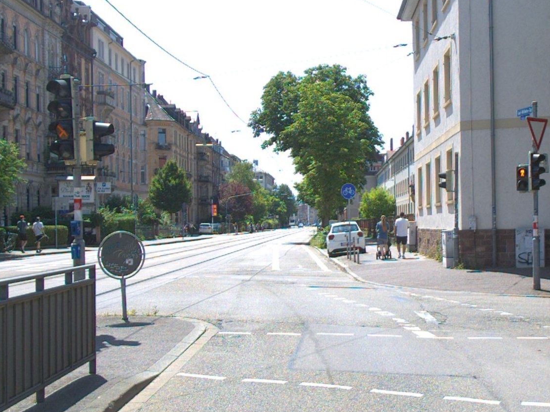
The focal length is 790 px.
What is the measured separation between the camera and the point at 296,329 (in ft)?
37.6

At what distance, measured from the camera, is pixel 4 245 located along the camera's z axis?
42744 millimetres

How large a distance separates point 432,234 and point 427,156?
325 cm

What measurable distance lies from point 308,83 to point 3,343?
2201 inches

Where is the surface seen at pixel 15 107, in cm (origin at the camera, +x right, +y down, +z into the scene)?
(-1844, -668, 5821)

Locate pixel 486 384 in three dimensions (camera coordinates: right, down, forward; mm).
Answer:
(2117, 1701, 7788)

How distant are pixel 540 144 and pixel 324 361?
434 inches

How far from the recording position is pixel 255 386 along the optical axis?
7564mm

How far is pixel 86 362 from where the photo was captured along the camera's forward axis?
7.27 metres

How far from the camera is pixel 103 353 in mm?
9247

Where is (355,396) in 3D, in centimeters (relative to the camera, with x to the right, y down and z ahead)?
(75, 169, 734)

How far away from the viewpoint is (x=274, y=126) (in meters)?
61.5

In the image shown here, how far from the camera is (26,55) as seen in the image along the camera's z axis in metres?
61.2

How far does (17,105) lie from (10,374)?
55.9m

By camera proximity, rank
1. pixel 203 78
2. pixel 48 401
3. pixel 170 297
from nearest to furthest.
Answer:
pixel 48 401 → pixel 170 297 → pixel 203 78

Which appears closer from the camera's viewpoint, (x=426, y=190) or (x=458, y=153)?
(x=458, y=153)

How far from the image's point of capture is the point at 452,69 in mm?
24200

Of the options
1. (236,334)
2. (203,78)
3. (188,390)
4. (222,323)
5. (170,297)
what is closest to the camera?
(188,390)

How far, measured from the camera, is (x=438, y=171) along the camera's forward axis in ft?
93.0

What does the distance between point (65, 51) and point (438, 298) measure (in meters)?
59.3

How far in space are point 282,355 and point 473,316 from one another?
4908mm

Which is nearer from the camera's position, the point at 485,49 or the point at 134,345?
the point at 134,345
